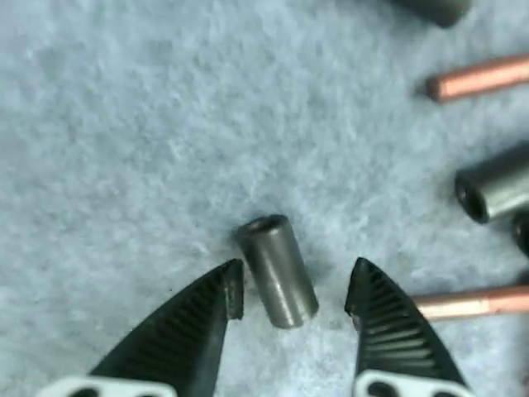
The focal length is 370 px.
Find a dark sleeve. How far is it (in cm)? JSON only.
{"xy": [277, 268], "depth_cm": 11.8}
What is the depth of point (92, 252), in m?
0.126
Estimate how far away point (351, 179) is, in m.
0.127
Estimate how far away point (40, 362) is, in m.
0.135
